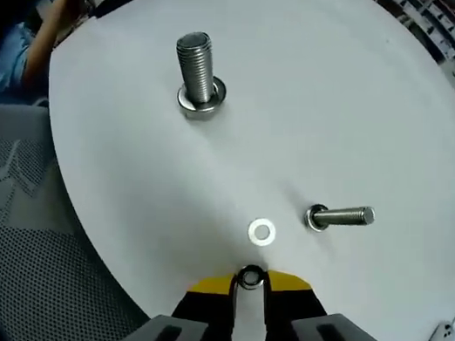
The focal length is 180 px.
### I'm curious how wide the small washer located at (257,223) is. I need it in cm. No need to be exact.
2 centimeters

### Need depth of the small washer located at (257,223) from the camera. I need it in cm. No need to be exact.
13 centimeters

